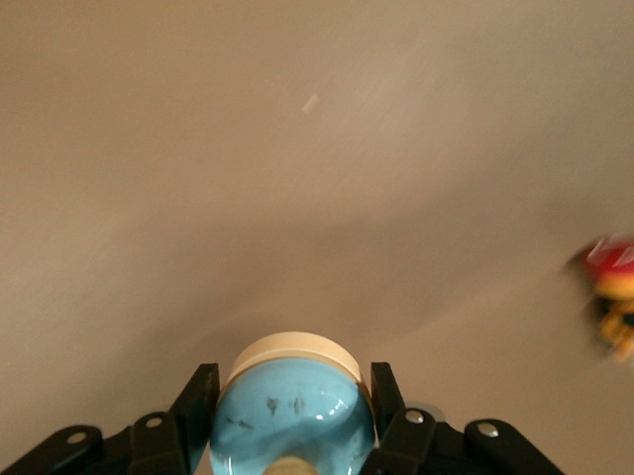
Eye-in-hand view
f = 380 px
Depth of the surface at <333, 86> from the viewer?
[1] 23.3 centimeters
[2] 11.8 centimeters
[1]
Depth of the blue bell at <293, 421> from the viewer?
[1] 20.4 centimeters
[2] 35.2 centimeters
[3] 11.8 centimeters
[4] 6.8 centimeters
[3]
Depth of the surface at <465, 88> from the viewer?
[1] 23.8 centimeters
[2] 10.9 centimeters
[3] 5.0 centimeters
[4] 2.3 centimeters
[1]
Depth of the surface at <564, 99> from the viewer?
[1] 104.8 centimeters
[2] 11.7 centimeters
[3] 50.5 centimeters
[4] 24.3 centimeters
[4]
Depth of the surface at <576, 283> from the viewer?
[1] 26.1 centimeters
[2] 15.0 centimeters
[1]
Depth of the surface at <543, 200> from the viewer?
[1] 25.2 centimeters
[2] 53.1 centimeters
[1]
